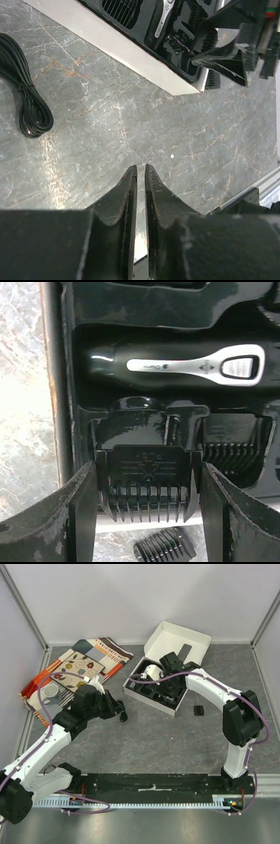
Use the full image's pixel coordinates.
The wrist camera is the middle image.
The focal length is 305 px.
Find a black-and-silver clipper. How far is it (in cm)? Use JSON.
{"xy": [218, 366], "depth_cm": 16.7}
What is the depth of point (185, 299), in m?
0.148
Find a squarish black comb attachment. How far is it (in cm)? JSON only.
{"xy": [147, 492], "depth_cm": 13.7}
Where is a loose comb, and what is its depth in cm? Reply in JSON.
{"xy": [164, 552], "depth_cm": 28.0}
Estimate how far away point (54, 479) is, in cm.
23.6
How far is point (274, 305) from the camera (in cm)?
16.2
